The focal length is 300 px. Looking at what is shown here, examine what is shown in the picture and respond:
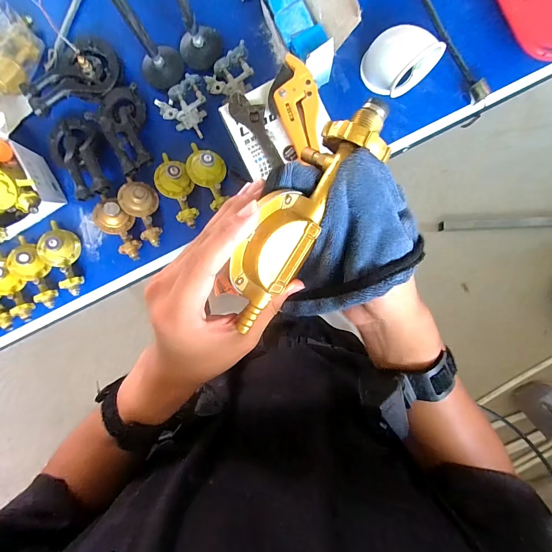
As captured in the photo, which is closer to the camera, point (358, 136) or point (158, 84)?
point (358, 136)

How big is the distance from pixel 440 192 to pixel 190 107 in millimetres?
1255

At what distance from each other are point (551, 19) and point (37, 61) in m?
1.131

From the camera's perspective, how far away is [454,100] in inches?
26.24

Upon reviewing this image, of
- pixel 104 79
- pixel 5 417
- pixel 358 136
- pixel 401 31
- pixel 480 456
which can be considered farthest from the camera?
pixel 5 417

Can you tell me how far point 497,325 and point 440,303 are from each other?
25.8cm

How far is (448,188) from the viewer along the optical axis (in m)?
1.446

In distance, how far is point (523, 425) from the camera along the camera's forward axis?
4.305 feet

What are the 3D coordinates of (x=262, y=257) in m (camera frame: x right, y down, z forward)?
(-0.009, -0.012, 0.196)

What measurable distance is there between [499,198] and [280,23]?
4.488 ft

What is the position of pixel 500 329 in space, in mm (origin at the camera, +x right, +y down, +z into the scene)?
(1042, 247, 1414)

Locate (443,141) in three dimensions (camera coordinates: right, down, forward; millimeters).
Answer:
(787, -628, 1429)

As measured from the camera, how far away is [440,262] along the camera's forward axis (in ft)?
4.772

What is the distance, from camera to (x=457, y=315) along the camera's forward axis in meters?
1.437

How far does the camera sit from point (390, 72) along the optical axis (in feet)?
1.957

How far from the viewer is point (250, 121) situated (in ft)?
1.852

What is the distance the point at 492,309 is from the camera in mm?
1412

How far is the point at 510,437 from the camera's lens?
4.412ft

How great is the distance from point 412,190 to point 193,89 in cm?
119.4

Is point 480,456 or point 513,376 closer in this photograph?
point 480,456

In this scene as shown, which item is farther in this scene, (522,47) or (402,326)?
(522,47)

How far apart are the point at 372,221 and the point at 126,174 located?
65.2cm

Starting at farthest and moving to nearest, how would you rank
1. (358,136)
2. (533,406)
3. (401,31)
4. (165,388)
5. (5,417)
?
(5,417) > (533,406) > (401,31) > (165,388) > (358,136)
